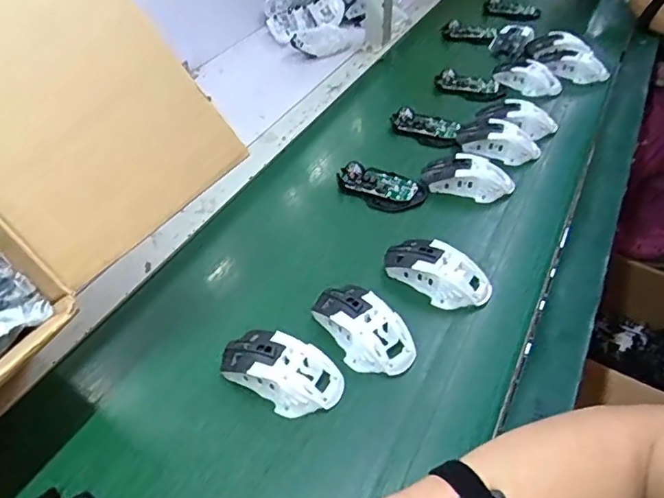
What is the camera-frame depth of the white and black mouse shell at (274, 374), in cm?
50.3
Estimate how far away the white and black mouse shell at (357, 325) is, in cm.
54.1
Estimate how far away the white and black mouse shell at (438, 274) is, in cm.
58.9
